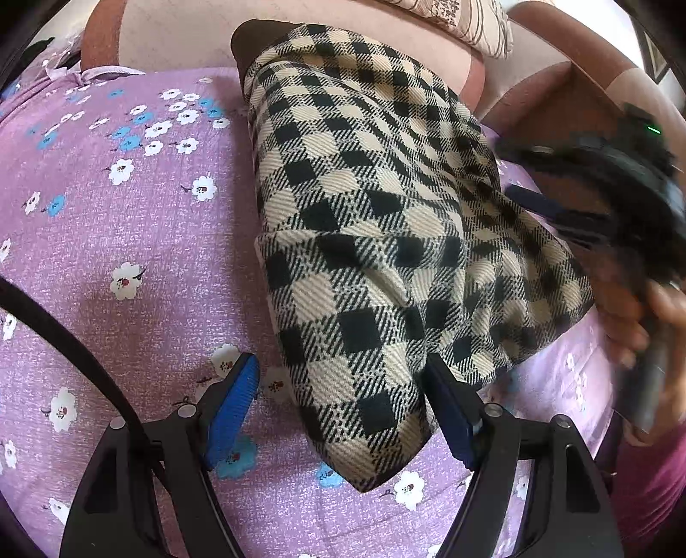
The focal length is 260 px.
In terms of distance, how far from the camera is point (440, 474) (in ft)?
0.451

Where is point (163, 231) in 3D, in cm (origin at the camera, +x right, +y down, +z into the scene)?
(-10.5, -3.3, 12.9)

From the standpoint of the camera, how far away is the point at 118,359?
9.5 cm

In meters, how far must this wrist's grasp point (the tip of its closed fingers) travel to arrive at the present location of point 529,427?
0.094

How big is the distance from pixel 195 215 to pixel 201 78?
0.230 meters

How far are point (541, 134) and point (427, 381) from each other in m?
0.750

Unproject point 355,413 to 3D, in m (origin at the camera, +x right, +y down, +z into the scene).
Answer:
(0.005, 0.043, 0.082)

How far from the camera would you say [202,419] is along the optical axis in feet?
0.214

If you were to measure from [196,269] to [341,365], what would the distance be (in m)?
0.098

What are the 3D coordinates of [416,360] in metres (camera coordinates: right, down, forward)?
(0.029, 0.028, 0.095)

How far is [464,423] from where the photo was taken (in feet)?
0.217

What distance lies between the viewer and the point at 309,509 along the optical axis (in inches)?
4.09

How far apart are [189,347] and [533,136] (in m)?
0.813

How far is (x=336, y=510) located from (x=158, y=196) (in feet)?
0.719

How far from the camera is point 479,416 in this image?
2.61 inches

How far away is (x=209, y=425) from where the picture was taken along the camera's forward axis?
0.064 metres

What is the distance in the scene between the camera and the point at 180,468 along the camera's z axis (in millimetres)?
44

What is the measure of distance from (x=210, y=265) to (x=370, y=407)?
0.110m

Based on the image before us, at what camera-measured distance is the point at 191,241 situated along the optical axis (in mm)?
134
